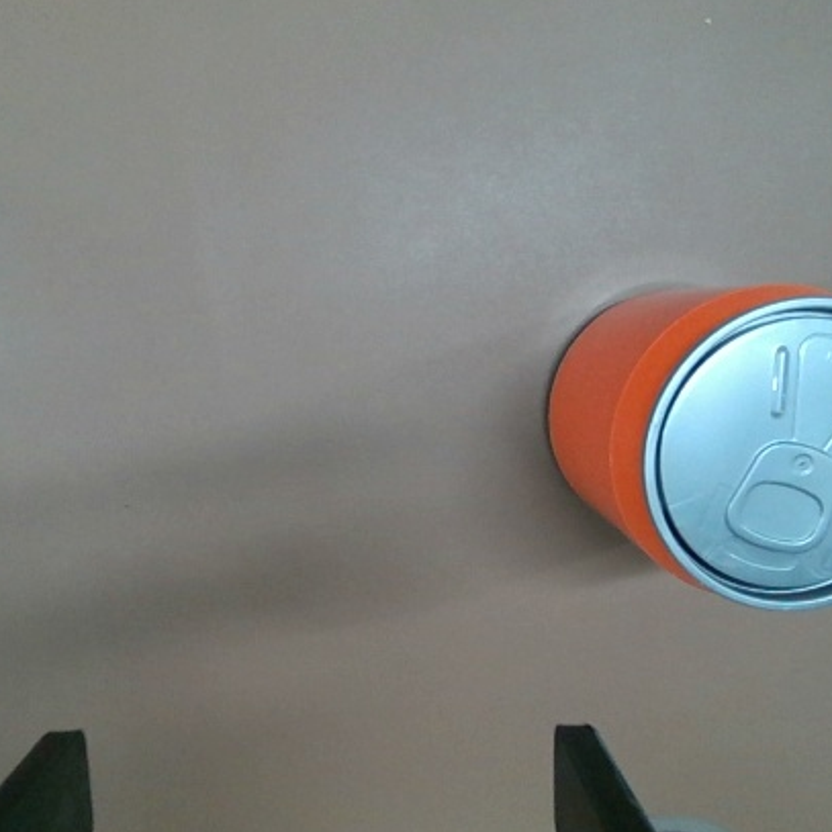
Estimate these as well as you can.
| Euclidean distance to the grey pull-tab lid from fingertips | 344 millimeters |
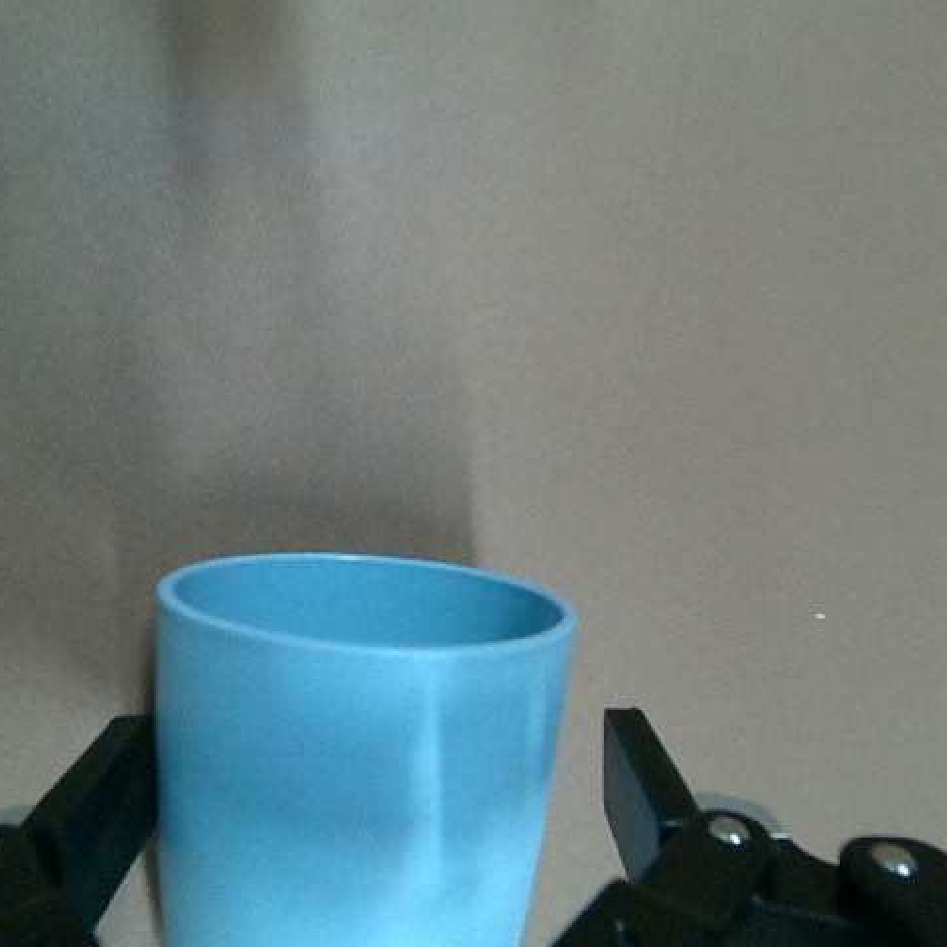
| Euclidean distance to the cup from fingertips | 50 millimeters |
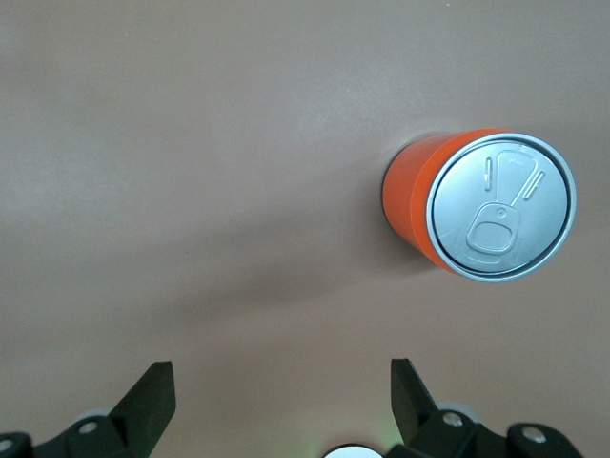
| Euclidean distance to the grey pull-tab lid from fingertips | 339 millimeters |
